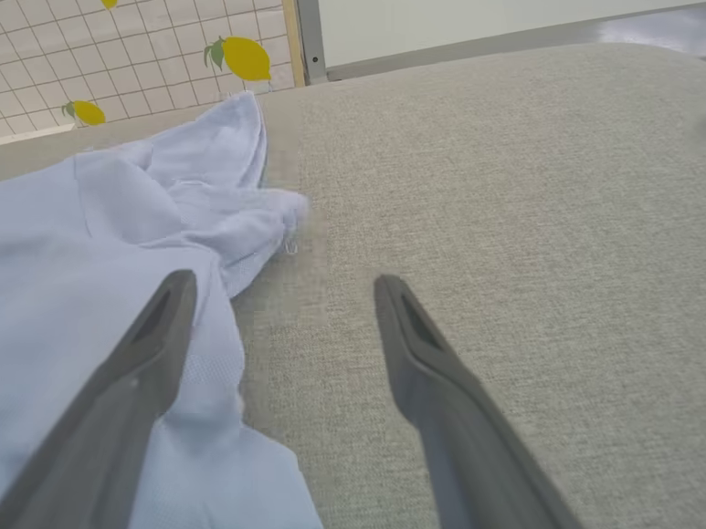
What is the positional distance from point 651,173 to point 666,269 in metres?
0.07

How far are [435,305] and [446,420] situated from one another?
12.8 centimetres

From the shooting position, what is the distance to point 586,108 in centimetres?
31.8

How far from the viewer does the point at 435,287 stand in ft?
0.69

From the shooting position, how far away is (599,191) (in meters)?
0.26

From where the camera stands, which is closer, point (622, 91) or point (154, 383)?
point (154, 383)

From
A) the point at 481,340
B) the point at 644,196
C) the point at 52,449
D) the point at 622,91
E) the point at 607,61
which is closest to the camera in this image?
the point at 52,449

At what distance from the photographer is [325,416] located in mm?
172

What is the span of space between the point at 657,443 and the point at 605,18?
3.909 feet

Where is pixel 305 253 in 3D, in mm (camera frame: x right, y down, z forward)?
(-23, -6, 227)

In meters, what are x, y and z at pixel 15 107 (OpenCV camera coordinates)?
(-0.662, -0.313, 0.773)

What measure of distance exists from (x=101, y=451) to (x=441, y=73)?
1.266 ft

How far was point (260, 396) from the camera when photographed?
0.581ft

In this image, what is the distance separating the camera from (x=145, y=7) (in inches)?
27.65

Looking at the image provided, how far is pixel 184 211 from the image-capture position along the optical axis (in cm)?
20.9

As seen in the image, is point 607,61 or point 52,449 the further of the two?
point 607,61

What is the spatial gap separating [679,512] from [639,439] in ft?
0.07

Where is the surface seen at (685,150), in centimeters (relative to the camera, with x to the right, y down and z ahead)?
(18.7, -6.5, 28.5)

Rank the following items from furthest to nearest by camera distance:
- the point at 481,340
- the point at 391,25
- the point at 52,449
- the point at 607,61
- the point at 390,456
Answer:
the point at 391,25, the point at 607,61, the point at 481,340, the point at 390,456, the point at 52,449

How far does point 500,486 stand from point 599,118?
0.30 meters

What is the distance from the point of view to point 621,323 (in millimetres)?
201

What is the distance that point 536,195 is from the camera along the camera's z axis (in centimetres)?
25.5

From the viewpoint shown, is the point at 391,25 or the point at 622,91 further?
the point at 391,25
